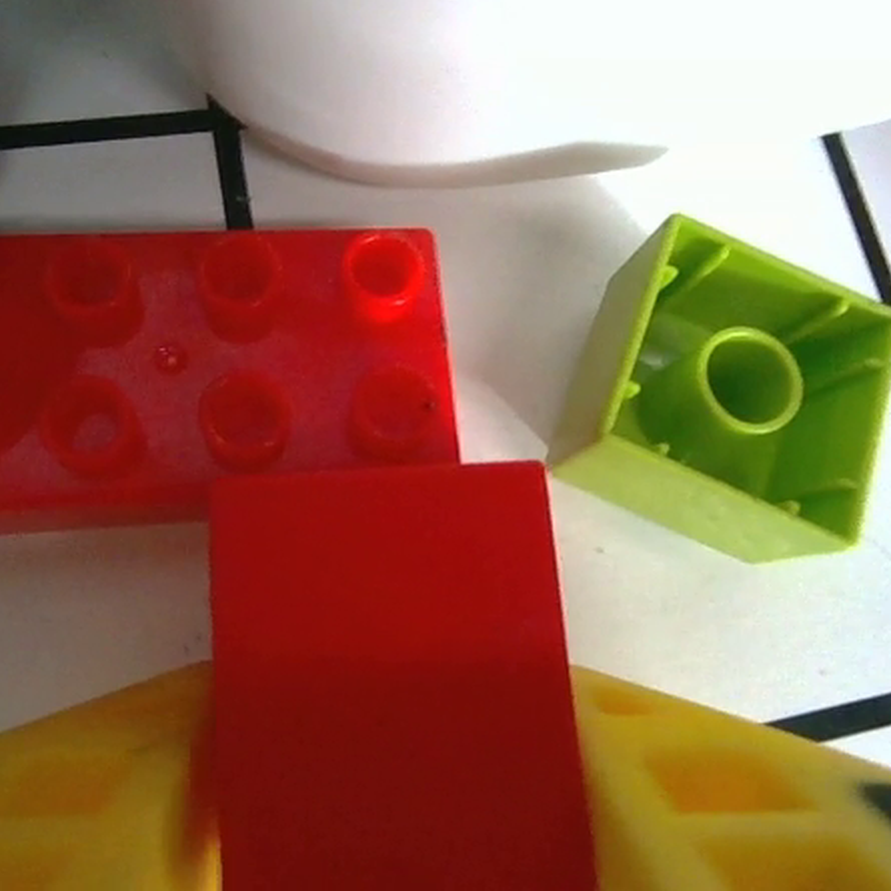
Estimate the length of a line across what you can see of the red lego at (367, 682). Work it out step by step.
Real size ≈ 3.1 cm
Edges: (211, 689), (567, 675)
Apparent size = sqrt((567 - 211)^2 + (689 - 675)^2) = 356 px
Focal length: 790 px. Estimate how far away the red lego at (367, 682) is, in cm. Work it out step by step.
Distance = focal length * real size / apparent size = 790 * 3.1 / 356 = 6.9 cm
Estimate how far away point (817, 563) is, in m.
0.110
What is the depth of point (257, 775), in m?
0.066
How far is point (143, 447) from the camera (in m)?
0.084
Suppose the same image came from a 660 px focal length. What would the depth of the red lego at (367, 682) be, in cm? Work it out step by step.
Distance = focal length * real size / apparent size = 660 * 3.1 / 356 = 5.7 cm
